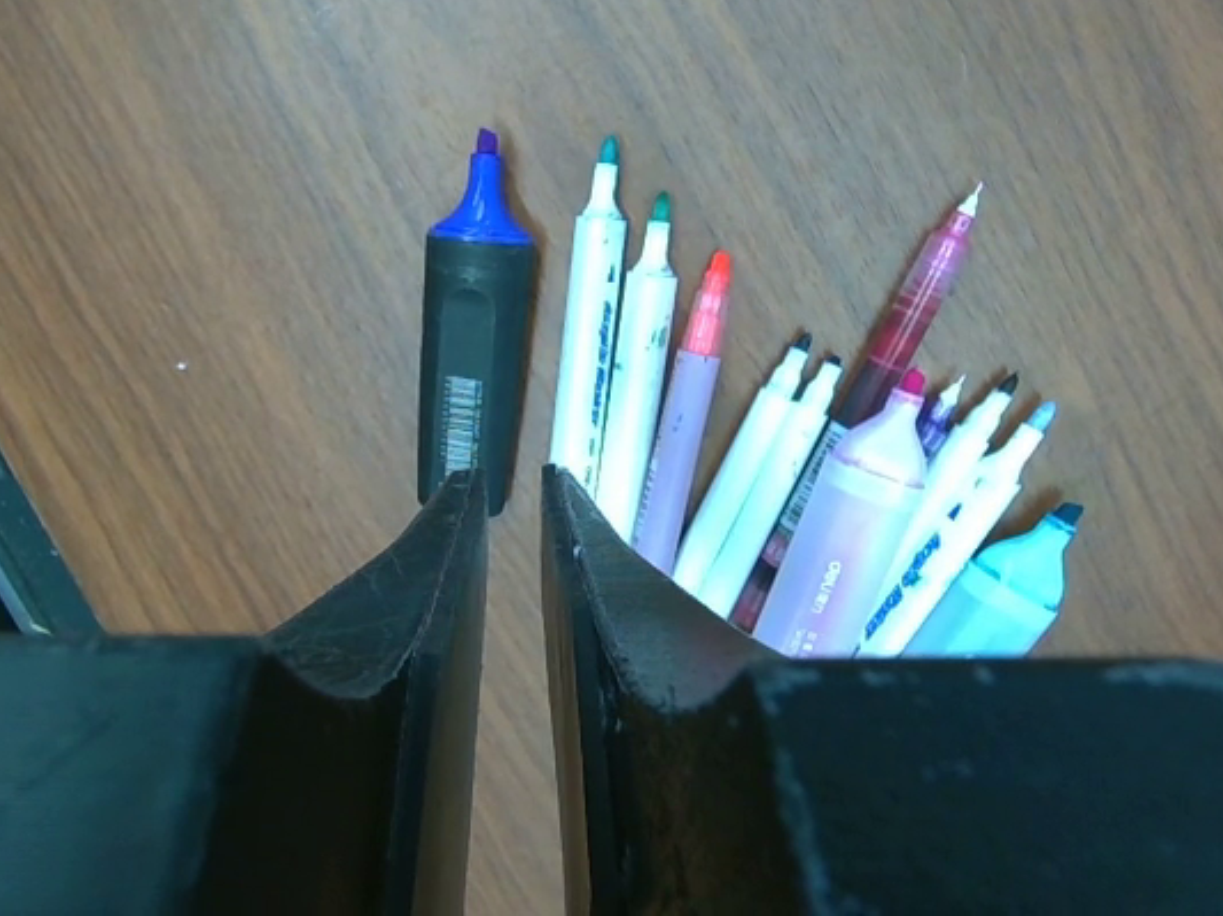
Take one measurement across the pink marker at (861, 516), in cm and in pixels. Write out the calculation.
Real size ≈ 2.2 cm
Edges: (812, 496), (903, 534)
Size in pixels = sqrt((903 - 812)^2 + (534 - 496)^2) = 99 px
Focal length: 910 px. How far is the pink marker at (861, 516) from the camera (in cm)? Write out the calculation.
Depth = focal length * real size / size in pixels = 910 * 2.2 / 99 = 20.2 cm
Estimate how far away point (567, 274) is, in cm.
23.4
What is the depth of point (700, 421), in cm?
22.6
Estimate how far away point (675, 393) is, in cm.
22.6
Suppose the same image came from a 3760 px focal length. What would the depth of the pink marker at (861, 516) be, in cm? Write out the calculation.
Depth = focal length * real size / size in pixels = 3760 * 2.2 / 99 = 83.6 cm
